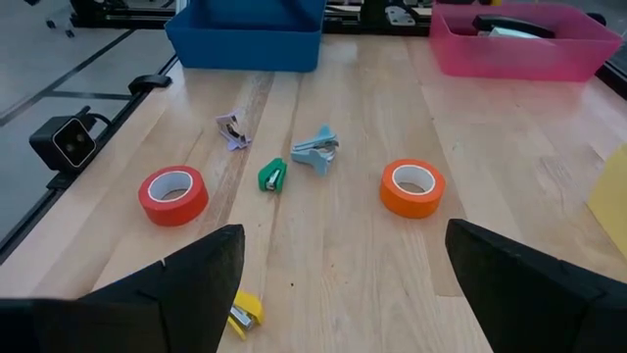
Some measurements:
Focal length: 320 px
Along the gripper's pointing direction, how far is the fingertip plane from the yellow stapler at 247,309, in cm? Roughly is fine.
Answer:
Still 9 cm.
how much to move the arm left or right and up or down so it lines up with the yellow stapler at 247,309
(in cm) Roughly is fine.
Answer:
Needs 6 cm left and 12 cm down to point at the yellow stapler at 247,309.
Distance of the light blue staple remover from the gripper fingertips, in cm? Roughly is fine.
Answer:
roughly 24 cm
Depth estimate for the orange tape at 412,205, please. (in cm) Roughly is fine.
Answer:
I'd estimate 30 cm.
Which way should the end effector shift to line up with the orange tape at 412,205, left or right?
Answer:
Right!
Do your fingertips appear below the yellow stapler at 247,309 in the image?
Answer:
No.
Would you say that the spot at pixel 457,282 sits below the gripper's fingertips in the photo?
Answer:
Yes.
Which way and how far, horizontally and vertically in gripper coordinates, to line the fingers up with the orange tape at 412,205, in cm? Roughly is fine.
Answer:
The in-plane displacement from the gripper axis to the orange tape at 412,205 amounts to 8 cm right and 7 cm down.
